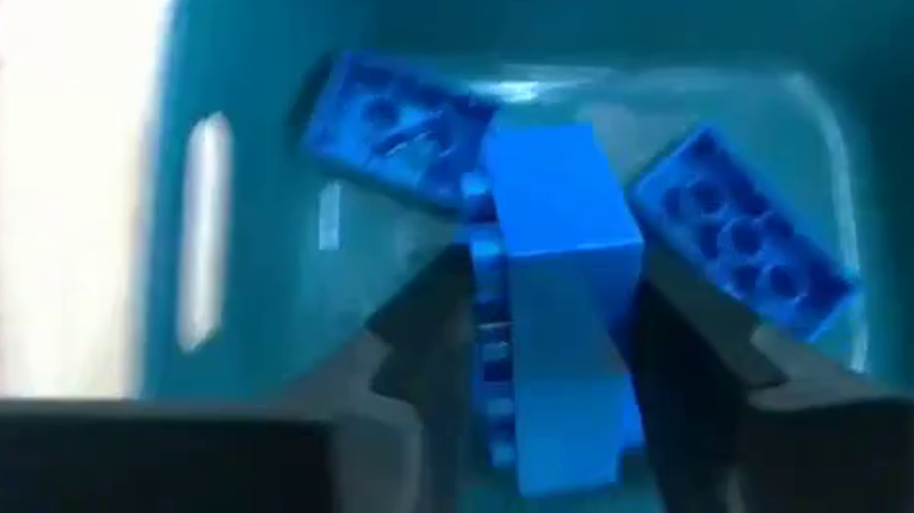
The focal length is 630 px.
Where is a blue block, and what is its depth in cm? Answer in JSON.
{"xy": [703, 202], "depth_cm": 17.8}
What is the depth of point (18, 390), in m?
0.180
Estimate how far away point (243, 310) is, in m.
0.149
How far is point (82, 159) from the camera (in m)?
0.194
